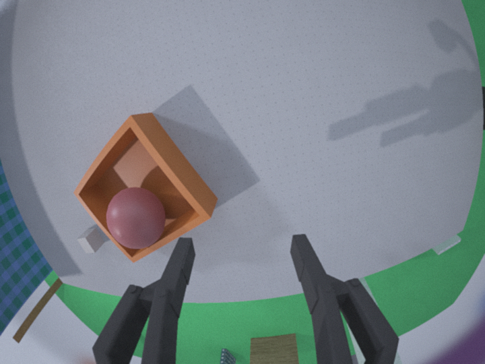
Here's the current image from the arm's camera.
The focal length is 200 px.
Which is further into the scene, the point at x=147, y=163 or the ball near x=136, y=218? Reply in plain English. For the point at x=147, y=163 versus the ball near x=136, y=218, the deeper object is the point at x=147, y=163.
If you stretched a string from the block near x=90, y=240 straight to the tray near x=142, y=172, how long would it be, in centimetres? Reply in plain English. The distance separating the block near x=90, y=240 and the tray near x=142, y=172 is roughly 15.9cm.
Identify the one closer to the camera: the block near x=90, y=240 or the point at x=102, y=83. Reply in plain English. Comparing the block near x=90, y=240 and the point at x=102, y=83, the smaller distance from the camera belongs to the point at x=102, y=83.
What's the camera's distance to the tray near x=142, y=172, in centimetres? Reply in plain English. The estimated depth of the tray near x=142, y=172 from the camera is 20.5cm.
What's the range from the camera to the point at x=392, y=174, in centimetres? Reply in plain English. Relative to the camera, the point at x=392, y=174 sits at a depth of 19.2cm.
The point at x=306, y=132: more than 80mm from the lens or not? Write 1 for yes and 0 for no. 1
